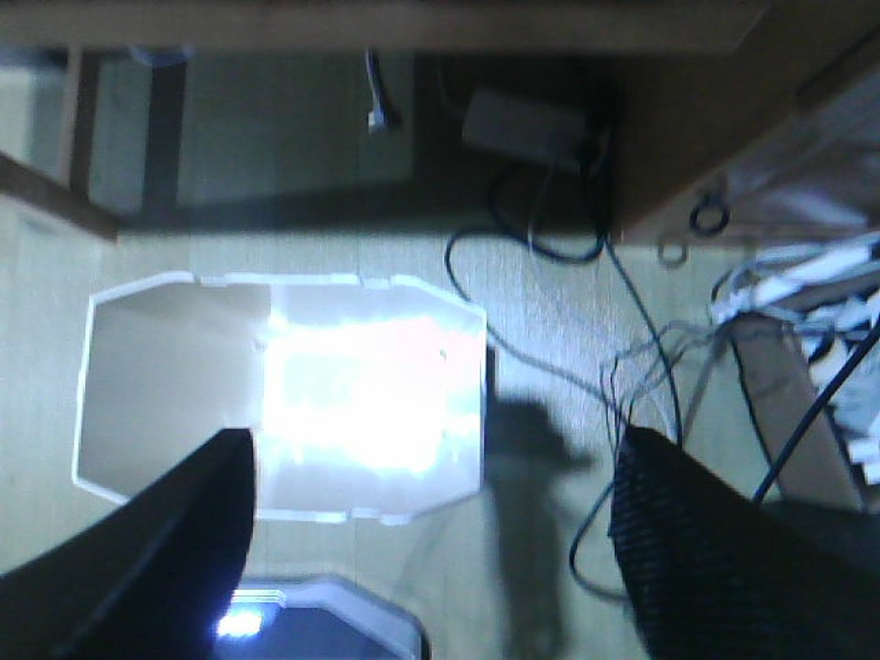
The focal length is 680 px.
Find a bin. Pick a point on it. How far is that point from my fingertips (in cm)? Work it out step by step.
Where the fingertips would meet: pixel (444, 477), depth ~ 12.0 cm
Bin: pixel (282, 399), depth ~ 85.1 cm
Forward = object depth - fingertip depth = 85.1 - 12.0 = 73.1 cm
Right of the fingertips ~ -20.1 cm
Down from the fingertips ~ 8.5 cm
Total distance = sqrt(forward**2 + right**2 + down**2) = sqrt(73.1**2 + (-20.1)**2 + 8.5**2) = 76.3 cm
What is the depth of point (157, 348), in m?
0.61
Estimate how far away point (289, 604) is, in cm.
85.8
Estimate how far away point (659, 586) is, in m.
0.10
